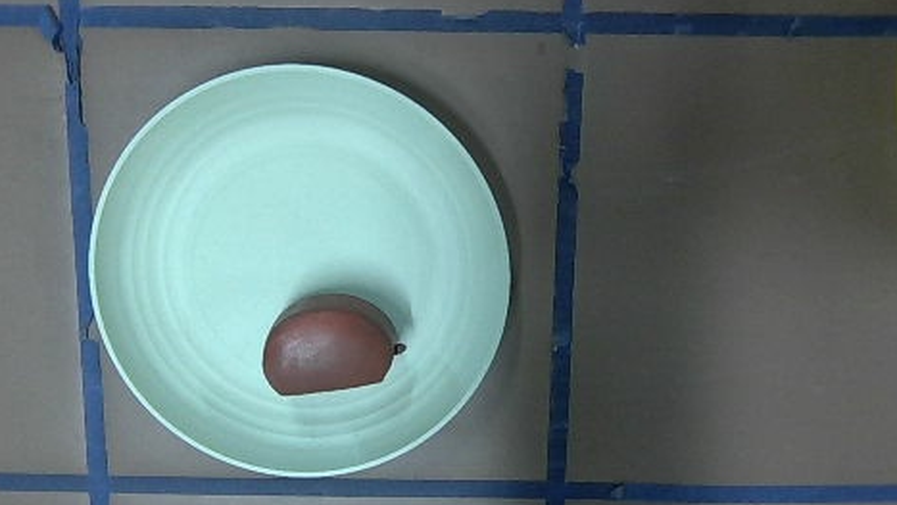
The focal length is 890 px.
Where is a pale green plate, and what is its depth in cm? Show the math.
Pixel: (281, 185)
Edge pixels: (91, 270), (509, 270)
Size in pixels = 509 - 91 = 418 px
Real size ~ 20.1 cm
Depth = focal length * real size / size in pixels = 890 * 20.1 / 418 = 42.8 cm
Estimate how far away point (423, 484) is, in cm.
47.6
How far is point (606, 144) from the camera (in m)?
0.439
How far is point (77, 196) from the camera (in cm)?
44.5
